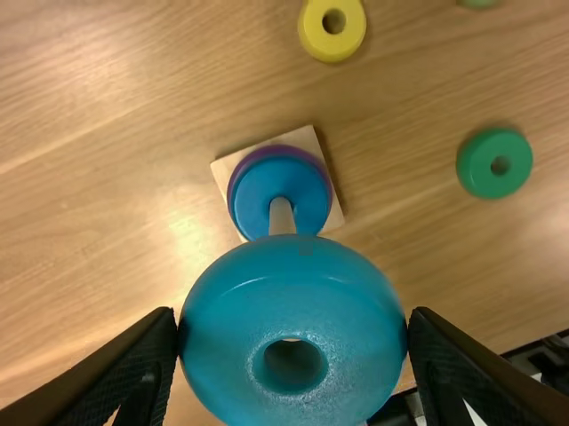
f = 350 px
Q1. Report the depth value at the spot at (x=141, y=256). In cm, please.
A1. 30

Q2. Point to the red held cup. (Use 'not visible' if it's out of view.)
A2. not visible

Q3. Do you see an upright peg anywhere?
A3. yes

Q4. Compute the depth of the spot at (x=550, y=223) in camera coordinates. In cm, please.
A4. 31

